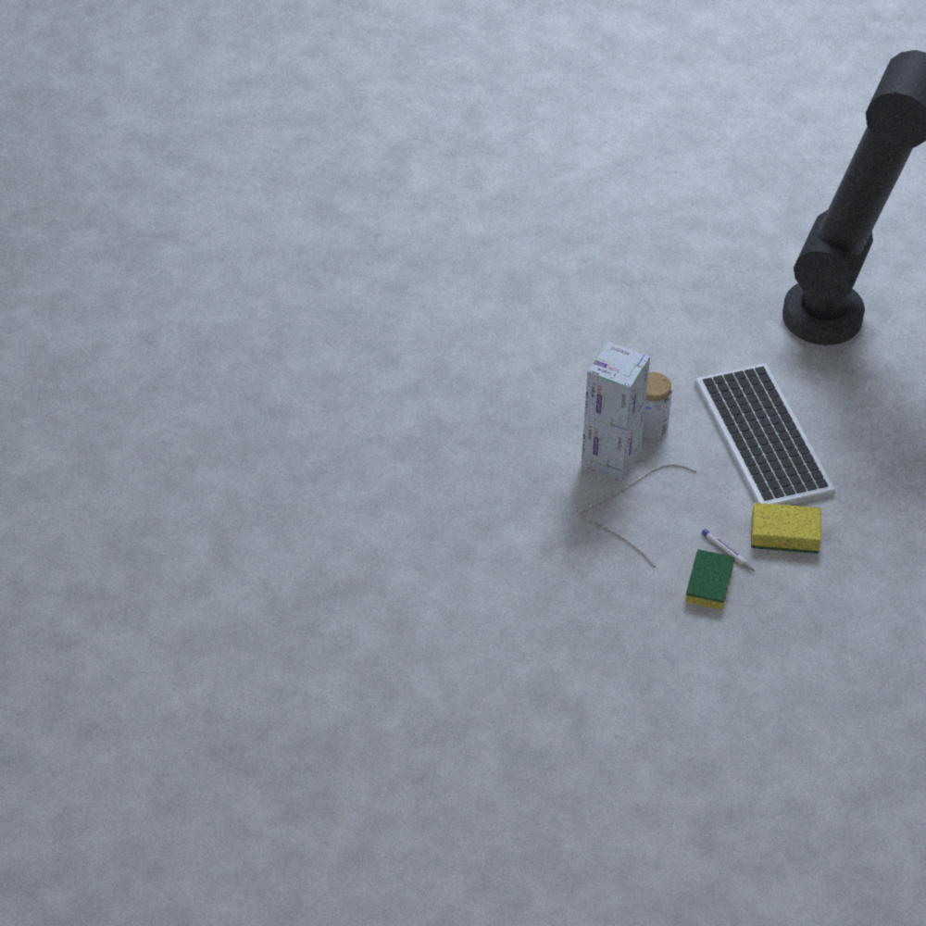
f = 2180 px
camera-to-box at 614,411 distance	3.45 m
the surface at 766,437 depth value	3.60 m
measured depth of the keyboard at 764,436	3.61 m
